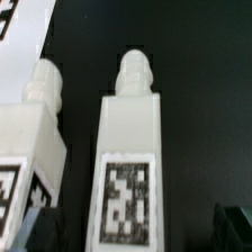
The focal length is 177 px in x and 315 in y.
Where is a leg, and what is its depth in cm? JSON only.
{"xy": [126, 147], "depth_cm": 7.9}
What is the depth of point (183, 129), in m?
0.12
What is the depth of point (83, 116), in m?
0.13
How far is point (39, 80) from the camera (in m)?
0.11
